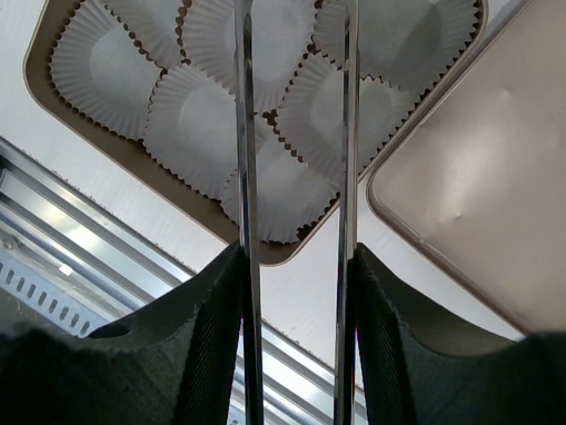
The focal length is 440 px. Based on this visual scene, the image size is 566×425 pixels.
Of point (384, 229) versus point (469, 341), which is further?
point (384, 229)

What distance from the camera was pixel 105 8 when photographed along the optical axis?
25.0 centimetres

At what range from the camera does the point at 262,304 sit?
13.27 inches

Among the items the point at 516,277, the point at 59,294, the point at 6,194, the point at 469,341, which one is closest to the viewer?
the point at 469,341

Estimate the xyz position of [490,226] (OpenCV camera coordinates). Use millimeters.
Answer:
(132, 9, 270)

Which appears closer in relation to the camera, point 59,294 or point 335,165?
point 335,165

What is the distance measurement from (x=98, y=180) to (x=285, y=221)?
0.15 m

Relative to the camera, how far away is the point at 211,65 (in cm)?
24.8

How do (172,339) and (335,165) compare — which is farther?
(335,165)

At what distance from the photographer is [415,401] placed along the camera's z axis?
0.198 ft

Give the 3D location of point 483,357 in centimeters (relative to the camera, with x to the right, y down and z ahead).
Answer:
(2.0, 1.4, 4.2)

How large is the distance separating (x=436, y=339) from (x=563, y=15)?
0.739 ft

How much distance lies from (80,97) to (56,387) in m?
0.27

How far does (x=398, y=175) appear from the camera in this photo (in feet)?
0.89

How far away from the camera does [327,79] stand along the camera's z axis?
0.24m

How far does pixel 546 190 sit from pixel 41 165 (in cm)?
34.9

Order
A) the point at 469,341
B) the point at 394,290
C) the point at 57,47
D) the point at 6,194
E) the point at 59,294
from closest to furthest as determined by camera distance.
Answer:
the point at 469,341 < the point at 394,290 < the point at 57,47 < the point at 6,194 < the point at 59,294

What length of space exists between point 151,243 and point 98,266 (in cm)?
5.7

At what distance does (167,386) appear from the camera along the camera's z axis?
6.3 centimetres

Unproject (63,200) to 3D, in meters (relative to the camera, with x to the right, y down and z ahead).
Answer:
(-0.167, -0.009, 0.341)

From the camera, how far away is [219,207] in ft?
0.91

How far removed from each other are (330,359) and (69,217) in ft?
0.76

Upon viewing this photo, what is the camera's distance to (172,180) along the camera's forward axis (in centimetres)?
27.2
